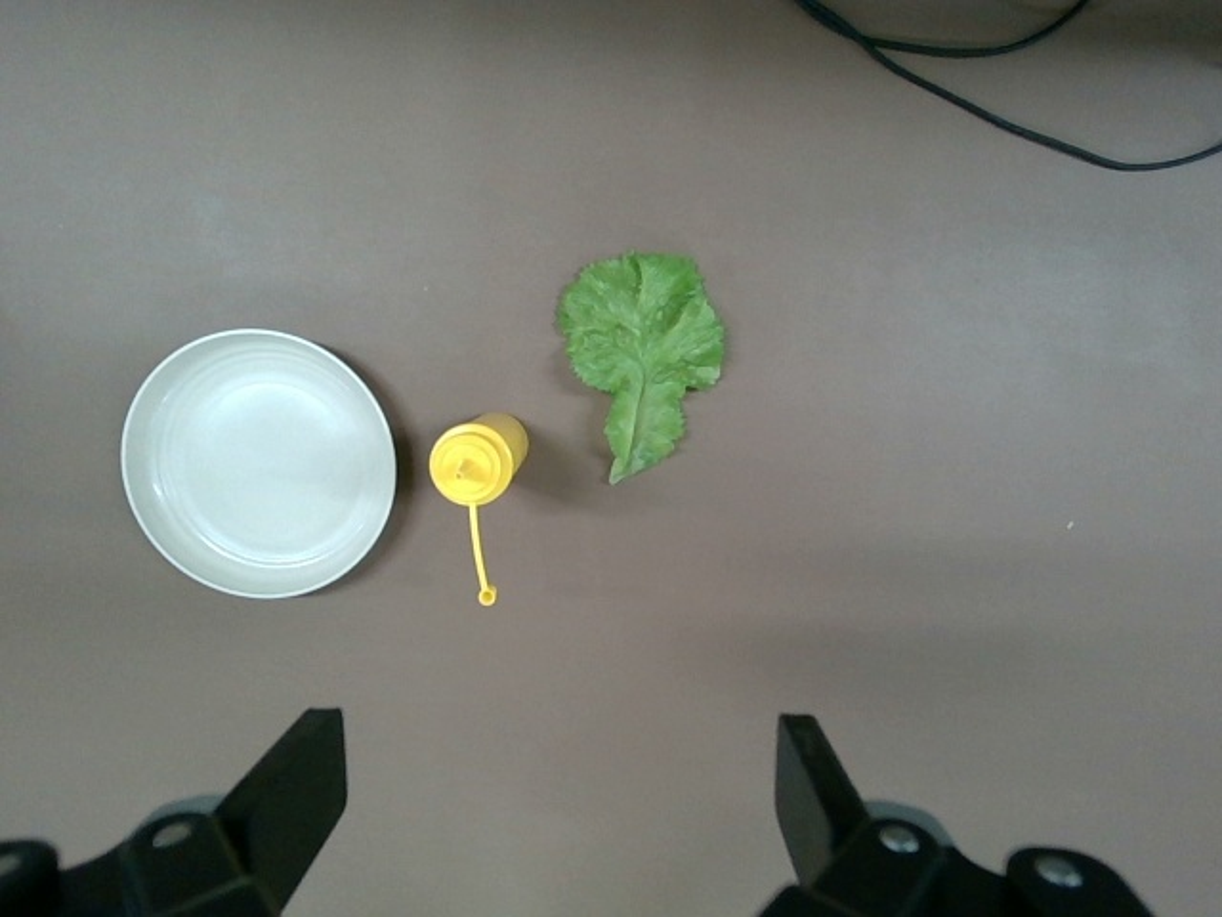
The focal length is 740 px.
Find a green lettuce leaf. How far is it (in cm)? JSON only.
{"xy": [642, 329], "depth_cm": 53.8}
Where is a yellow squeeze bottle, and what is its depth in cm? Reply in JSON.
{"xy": [478, 457], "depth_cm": 40.9}
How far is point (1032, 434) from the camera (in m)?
0.566
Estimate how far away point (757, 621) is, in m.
0.580
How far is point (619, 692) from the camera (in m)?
0.585
